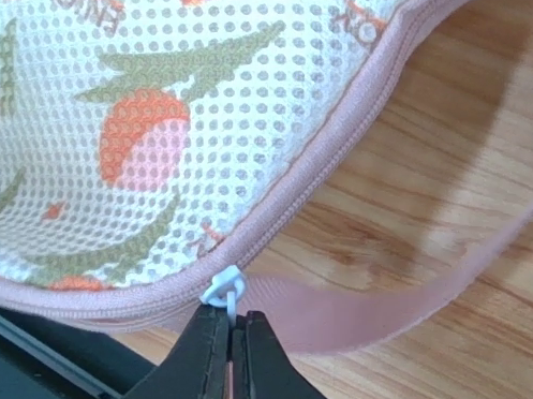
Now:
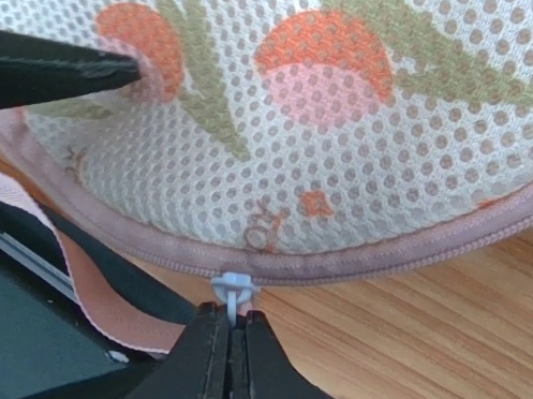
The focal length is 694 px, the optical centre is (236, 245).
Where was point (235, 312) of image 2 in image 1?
on the gripper
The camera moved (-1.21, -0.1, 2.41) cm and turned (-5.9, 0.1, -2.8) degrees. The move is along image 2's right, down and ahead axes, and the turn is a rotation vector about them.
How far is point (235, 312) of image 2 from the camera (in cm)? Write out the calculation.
In image 1: it moves with the camera, so can't triangulate
Estimated depth ≈ 13.8 cm
